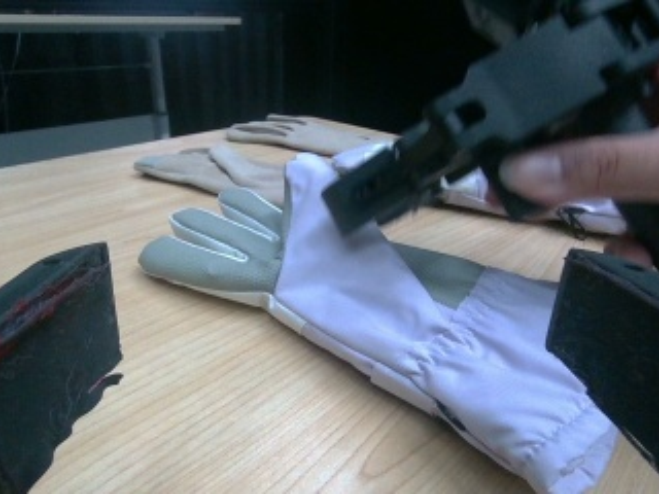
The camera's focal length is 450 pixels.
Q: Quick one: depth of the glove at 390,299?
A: Roughly 20.1 centimetres from the viewpoint.
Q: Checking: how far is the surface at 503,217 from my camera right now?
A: Looks like 37.0 centimetres.
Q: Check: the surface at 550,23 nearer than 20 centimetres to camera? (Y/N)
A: Y
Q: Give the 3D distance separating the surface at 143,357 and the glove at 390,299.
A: Somewhere around 11.6 centimetres.
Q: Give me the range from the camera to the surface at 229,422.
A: I'd estimate 17.0 centimetres.
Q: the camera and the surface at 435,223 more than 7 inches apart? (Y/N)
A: Y
